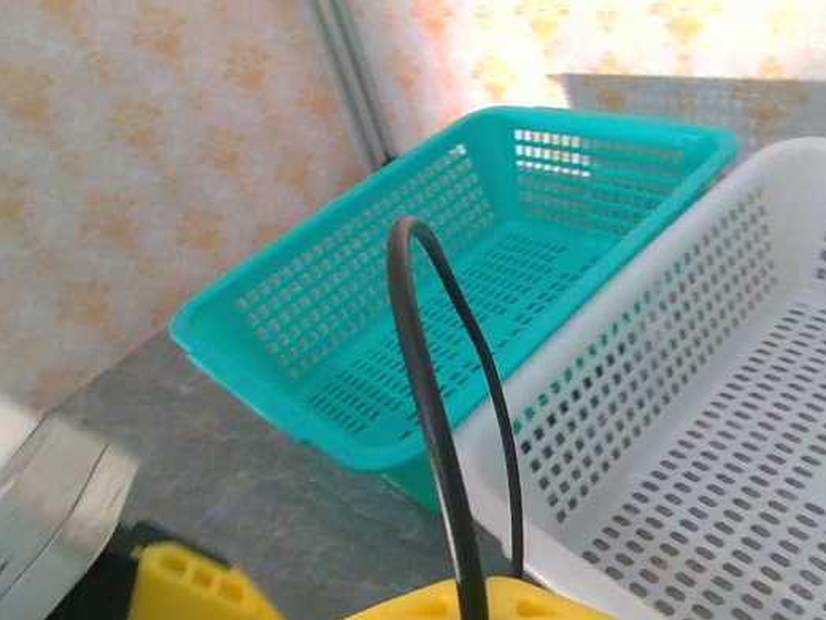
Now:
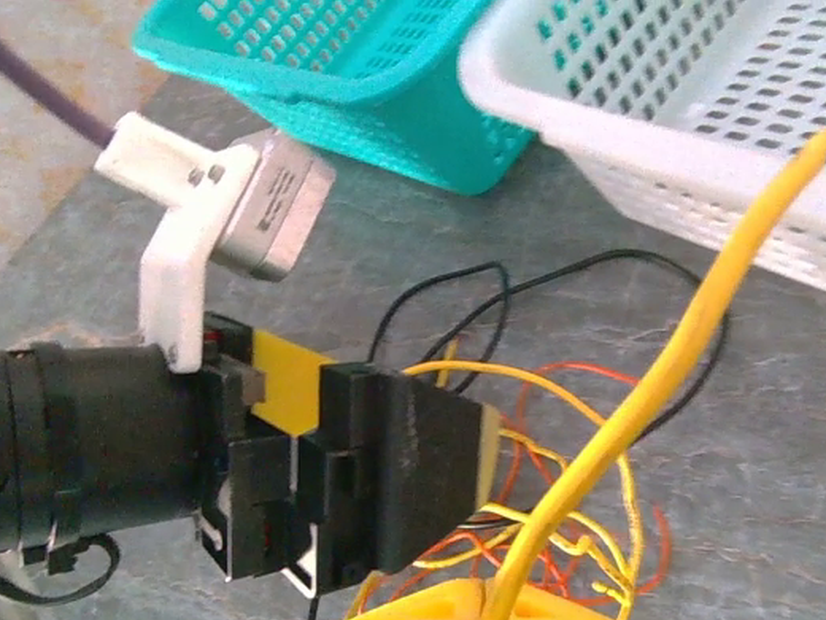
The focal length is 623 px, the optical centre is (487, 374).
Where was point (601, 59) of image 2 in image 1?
[559, 441]
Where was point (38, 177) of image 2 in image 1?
[37, 375]
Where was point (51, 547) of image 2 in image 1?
moved
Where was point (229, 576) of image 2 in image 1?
out of view
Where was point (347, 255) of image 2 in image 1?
[316, 539]
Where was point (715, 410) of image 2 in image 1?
out of view
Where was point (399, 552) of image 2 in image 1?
moved
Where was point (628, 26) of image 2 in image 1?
[583, 416]
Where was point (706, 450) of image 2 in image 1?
out of view
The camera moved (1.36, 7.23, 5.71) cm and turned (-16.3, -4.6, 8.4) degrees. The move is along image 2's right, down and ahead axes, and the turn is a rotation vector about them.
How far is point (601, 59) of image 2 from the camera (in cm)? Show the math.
In image 1: (559, 441)
Lens distortion: small
With the camera's turn undone = (559, 441) rotated by (16.3, 4.6, -8.4) degrees = (608, 247)
Parallax in y = 247 − 59 = 188 px
Pixels from centre = 247 − 374 = -127 px
Depth = (focal length × move down − pixels from centre × move ahead) / parallax = (623 × 7.23 − (-127) × 5.71) / 188 = (4504.29 − (-725.17)) / 188 = 5229.46 / 188 = 27.8 cm
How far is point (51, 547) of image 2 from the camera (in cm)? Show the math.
In image 1: it moved, so can't triangulate
Depth ≈ 16.9 cm
